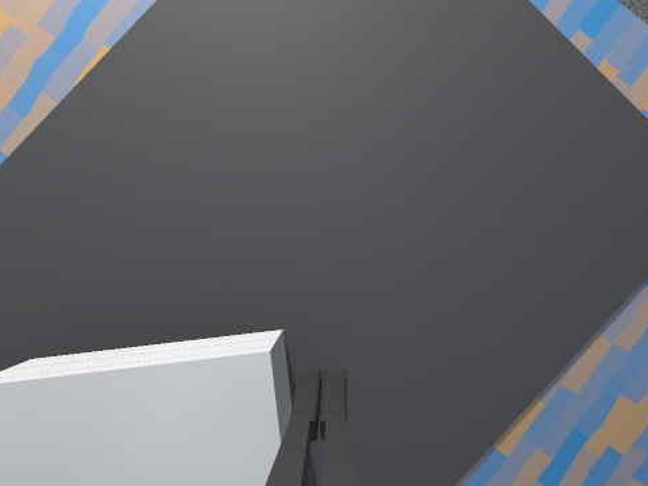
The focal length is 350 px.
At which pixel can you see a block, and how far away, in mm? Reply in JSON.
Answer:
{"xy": [134, 416], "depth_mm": 133}

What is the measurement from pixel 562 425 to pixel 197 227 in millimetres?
193

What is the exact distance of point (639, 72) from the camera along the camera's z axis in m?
0.15

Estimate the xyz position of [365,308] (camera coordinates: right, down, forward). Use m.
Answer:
(0.019, 0.030, 0.158)

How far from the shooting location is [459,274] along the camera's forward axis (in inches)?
6.13

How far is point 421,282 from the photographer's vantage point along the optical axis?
15.7 centimetres

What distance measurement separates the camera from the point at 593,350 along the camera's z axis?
0.15 meters

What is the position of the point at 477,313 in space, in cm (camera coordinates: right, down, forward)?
(7.1, 3.3, 15.6)

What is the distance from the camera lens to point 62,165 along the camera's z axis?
163 millimetres

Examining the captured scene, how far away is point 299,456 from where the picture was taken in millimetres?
92

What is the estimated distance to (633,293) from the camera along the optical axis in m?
0.15

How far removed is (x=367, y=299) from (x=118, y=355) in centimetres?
10.7

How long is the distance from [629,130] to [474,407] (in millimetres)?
147

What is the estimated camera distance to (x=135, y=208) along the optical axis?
6.37 inches

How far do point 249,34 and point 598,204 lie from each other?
177mm
